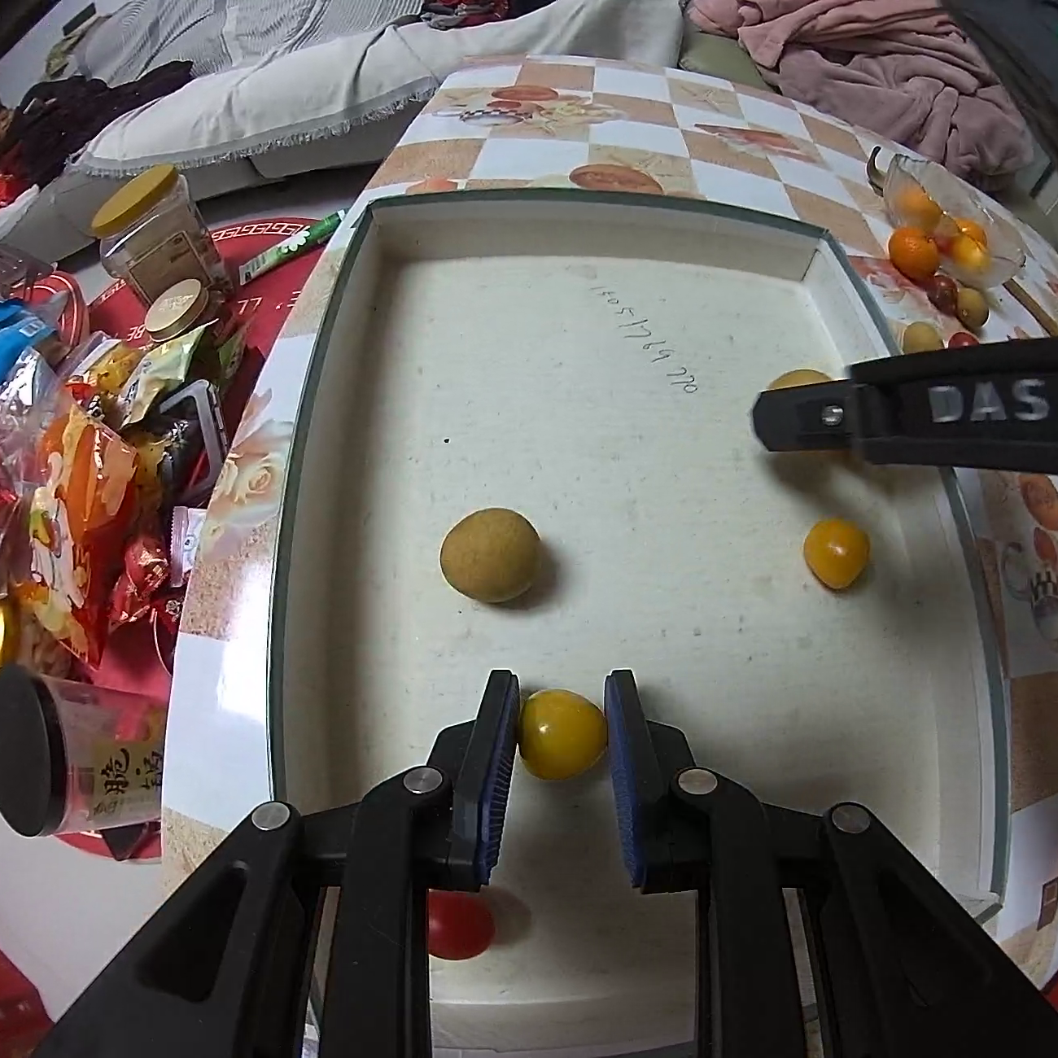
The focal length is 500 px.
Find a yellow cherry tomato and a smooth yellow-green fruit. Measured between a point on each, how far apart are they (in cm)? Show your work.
Yellow cherry tomato: pixel (564, 729), depth: about 11.0 cm
Smooth yellow-green fruit: pixel (491, 548), depth: about 12.3 cm
Offset across the image: about 4.5 cm
Depth offset = 12.3 - 11.0 = 1.3 cm
Straight-line distance = sqrt(offset across the image^2 + depth offset^2) = sqrt(4.5^2 + 1.3^2) = 4.7 cm
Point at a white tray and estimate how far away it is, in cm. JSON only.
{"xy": [487, 369], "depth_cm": 16.8}
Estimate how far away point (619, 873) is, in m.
0.120
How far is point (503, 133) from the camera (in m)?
0.242
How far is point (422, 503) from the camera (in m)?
0.150
